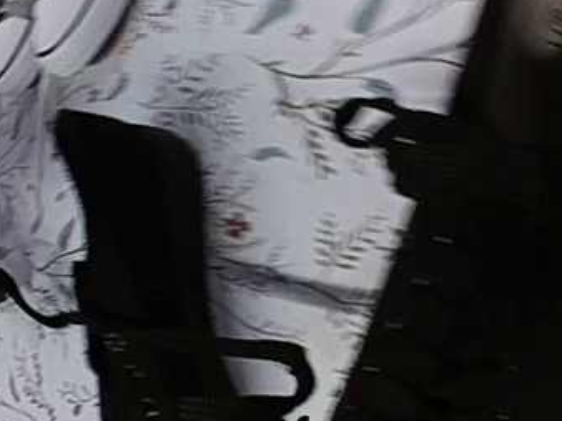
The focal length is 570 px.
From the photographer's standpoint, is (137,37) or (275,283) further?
(137,37)

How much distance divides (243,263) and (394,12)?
13.8 cm

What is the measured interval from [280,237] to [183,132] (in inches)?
3.68

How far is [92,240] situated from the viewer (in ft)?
0.829

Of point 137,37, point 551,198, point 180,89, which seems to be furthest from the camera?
point 137,37

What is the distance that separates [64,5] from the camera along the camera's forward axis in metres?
0.347

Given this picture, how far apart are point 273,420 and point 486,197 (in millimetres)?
156

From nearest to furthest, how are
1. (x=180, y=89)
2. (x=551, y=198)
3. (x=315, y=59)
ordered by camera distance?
(x=551, y=198) < (x=315, y=59) < (x=180, y=89)

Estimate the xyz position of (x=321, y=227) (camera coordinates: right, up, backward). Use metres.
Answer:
(0.018, -0.007, -0.250)

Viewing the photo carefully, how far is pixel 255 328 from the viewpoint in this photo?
264 millimetres

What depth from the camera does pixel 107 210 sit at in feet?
0.829

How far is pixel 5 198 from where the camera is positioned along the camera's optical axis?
43.9cm

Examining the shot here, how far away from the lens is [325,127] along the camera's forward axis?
258 mm

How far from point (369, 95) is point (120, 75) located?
193 mm

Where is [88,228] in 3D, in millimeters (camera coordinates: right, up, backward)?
(-89, -9, -254)

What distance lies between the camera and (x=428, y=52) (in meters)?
0.231

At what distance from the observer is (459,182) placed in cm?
14.0

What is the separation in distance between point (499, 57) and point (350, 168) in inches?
4.14

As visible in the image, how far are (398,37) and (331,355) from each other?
0.466 ft

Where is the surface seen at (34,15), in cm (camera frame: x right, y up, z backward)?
(-19.9, 15.3, -40.6)

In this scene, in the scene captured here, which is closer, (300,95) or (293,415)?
(293,415)

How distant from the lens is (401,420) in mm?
163

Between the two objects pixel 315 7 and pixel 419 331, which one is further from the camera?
pixel 315 7
